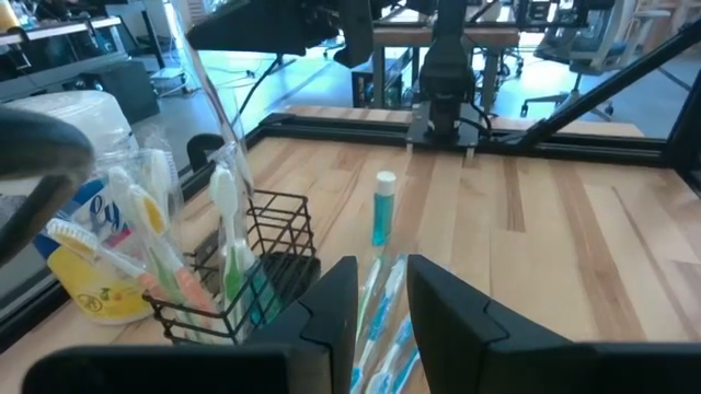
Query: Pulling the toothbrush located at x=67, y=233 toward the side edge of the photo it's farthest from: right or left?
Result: right
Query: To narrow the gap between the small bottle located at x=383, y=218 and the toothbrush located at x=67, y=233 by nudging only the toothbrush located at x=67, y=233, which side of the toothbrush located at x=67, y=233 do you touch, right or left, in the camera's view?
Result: left
